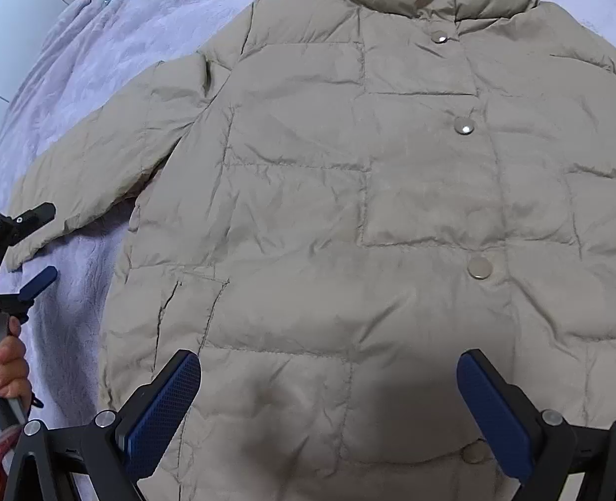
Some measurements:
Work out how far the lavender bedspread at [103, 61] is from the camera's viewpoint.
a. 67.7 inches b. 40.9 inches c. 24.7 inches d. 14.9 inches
d
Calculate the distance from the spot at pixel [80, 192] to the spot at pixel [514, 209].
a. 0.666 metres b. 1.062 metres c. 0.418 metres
c
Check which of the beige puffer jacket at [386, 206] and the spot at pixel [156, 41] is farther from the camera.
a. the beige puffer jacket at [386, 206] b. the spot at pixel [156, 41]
b
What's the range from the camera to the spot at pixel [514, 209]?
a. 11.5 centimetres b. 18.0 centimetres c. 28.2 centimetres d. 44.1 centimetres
b
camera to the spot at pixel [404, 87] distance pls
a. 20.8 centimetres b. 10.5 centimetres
a
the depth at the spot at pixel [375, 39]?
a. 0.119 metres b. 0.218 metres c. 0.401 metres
b
